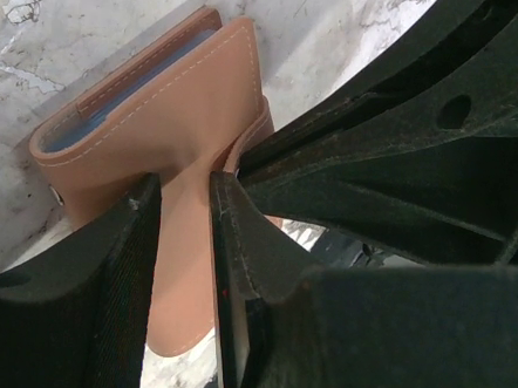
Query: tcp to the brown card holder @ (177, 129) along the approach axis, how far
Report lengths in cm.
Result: It's 1.1 cm.
